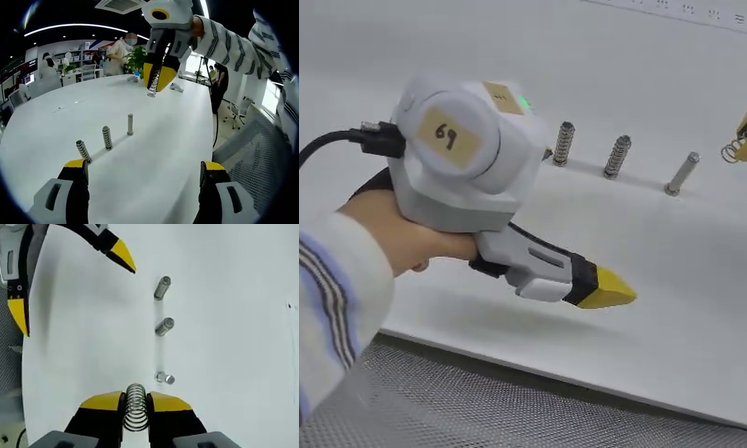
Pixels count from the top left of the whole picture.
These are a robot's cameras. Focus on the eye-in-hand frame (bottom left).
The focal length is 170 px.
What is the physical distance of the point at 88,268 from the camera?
0.27m

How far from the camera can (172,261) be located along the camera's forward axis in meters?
0.30

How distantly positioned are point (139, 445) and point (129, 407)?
17.9 centimetres

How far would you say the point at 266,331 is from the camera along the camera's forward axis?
31.2 cm

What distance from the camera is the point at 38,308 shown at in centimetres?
24.6

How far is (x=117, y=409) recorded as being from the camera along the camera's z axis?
88mm

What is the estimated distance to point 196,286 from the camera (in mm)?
299

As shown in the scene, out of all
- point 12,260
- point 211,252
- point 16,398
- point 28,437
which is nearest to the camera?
point 12,260

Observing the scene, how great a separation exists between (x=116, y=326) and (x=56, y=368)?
0.12 meters

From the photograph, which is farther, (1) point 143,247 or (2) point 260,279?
(2) point 260,279

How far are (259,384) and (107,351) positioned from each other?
293mm

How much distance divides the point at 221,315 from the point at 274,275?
0.24 meters

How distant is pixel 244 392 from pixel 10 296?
38.8cm

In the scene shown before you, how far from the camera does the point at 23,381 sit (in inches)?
8.74

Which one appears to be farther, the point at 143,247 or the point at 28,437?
the point at 143,247

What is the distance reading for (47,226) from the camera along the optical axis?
0.28 metres

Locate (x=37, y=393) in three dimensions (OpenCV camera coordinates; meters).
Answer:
(-0.174, 0.097, 0.223)

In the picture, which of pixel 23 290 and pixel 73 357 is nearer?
pixel 23 290

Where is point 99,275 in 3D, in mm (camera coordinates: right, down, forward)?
(-85, -103, 274)

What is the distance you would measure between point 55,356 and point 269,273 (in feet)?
1.66

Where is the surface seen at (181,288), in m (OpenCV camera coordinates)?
(0.057, -0.082, 0.293)

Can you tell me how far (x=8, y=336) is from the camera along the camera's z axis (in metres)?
0.23

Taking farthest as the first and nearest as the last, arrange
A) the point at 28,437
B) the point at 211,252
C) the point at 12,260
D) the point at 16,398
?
the point at 211,252
the point at 16,398
the point at 28,437
the point at 12,260
